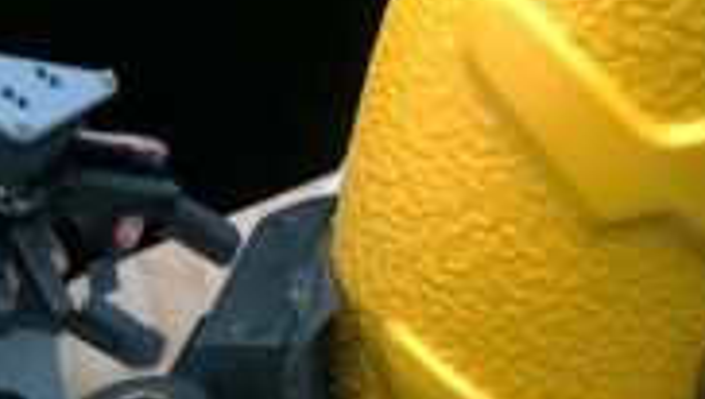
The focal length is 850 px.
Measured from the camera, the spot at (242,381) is 73 millimetres away.
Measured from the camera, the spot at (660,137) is 62 millimetres away.
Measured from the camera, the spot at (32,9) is 1156 millimetres away.
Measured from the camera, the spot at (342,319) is 81 millimetres away.
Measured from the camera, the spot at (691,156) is 63 millimetres away.
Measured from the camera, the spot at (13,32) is 1163 millimetres away.
